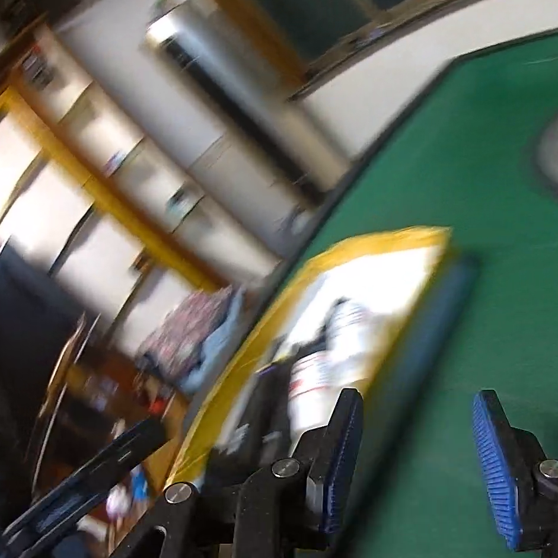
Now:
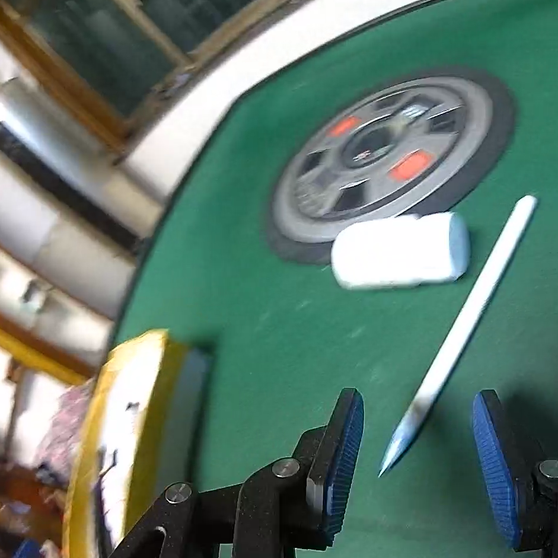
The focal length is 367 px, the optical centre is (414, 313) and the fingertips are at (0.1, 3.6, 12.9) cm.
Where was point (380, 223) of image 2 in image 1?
out of view
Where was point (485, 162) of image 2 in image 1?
out of view
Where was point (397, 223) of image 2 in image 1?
out of view
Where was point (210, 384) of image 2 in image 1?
[472, 293]
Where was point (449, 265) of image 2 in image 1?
out of view
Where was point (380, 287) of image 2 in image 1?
out of view
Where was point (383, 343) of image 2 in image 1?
out of view
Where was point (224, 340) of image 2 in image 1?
[489, 258]
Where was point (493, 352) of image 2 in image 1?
out of view
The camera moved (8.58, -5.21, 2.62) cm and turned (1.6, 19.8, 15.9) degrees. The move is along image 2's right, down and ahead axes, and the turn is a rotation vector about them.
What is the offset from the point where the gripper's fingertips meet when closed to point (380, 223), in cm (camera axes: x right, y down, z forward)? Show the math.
Same point in image 1: out of view, so can't triangulate
Estimated depth ~ 17.1 cm
Right of the camera = (x - centre x) * depth / focal length = (380 - 414) * 17.1 / 367 = -1.6 cm
Down from the camera = (y - centre y) * depth / focal length = (223 - 313) * 17.1 / 367 = -4.2 cm
Offset = (right, down, depth) - fingertips = (-1.6, -4.2, 17.1) - (0.1, 3.6, 12.9) = (-1.7, -7.8, 4.2) cm
Between the fingers? no
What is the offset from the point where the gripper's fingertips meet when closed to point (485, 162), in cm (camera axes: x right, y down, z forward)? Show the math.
Same point in image 1: out of view, so can't triangulate
Estimated depth ~ 19.7 cm
Right of the camera ~ 4.1 cm
Down from the camera ~ -8.8 cm
Offset = (right, down, depth) - fingertips = (4.1, -8.8, 19.7) - (0.1, 3.6, 12.9) = (4.0, -12.4, 6.8) cm
Between the fingers? no
